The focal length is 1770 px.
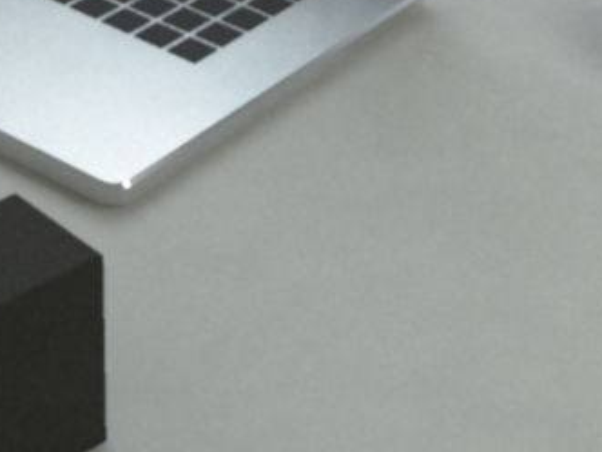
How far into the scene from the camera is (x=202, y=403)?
630 millimetres

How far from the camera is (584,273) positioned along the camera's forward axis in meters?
0.70

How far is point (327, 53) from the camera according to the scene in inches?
31.75

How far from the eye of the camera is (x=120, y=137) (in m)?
0.74

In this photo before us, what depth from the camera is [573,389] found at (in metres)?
0.65
